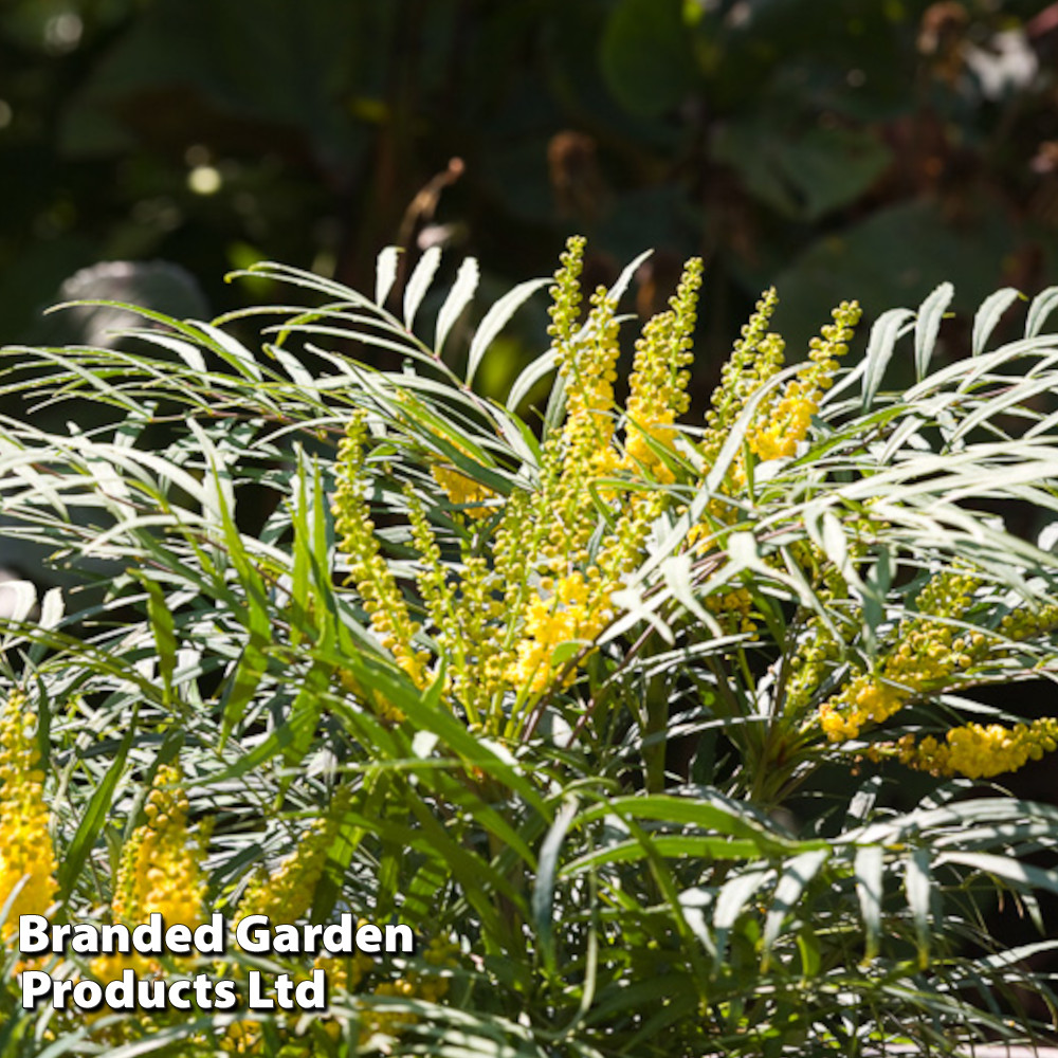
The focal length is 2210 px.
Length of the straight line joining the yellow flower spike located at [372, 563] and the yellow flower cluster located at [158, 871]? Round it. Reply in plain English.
Around 0.17 m.
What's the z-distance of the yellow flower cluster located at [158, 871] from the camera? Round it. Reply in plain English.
I'd estimate 0.95 m.
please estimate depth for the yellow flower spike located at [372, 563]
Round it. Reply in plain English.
Close to 0.99 m.
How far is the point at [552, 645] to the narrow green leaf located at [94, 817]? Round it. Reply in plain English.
The distance is about 0.22 m.
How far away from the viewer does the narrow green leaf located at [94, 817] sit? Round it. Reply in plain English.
Estimated at 1.01 m.
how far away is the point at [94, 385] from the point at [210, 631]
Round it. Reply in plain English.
I get 0.15 m.
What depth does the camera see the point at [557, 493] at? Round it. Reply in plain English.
It's about 1.06 m away.
